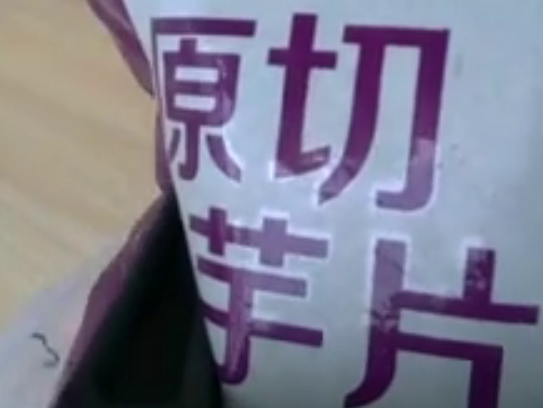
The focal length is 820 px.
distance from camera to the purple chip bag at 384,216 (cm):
7
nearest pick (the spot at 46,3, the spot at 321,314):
spot at 321,314
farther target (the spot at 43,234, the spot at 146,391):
spot at 43,234
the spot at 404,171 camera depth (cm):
7
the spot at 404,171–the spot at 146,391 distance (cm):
3
